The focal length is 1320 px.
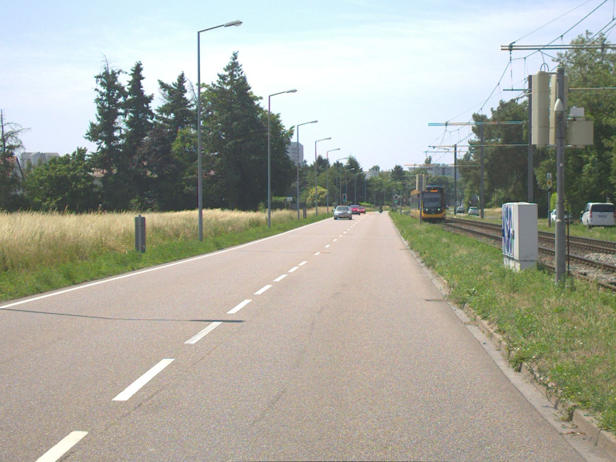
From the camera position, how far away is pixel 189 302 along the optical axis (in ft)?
71.2

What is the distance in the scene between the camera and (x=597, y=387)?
32.5 ft

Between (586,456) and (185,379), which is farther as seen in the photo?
(185,379)

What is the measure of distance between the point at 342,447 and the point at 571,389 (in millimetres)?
2373

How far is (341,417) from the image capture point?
9849mm

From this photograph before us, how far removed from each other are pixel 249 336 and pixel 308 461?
7.96 meters

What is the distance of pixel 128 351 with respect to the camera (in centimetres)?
1423

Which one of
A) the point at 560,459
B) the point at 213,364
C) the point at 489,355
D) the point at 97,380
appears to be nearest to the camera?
the point at 560,459

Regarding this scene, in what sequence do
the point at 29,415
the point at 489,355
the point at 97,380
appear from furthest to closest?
the point at 489,355 → the point at 97,380 → the point at 29,415

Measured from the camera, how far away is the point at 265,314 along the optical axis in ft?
63.8

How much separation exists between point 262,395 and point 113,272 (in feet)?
62.3

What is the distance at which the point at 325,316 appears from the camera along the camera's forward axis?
19.2 meters

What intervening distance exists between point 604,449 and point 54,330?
9.46 meters

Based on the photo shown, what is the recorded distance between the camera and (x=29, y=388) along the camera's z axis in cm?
1127

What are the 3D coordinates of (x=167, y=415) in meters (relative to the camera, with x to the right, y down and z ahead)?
(-1.05, 1.37, 9.88)

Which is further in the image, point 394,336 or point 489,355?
point 394,336

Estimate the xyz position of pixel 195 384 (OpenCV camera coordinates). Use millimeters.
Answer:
(-986, 1337, 11598)

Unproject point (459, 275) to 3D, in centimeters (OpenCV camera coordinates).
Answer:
(321, 93, 2798)

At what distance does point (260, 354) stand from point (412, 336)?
283cm

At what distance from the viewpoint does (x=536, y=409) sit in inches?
406

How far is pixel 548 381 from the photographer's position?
10355 mm

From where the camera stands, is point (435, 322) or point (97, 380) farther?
point (435, 322)

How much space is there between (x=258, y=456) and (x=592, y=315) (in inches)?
304
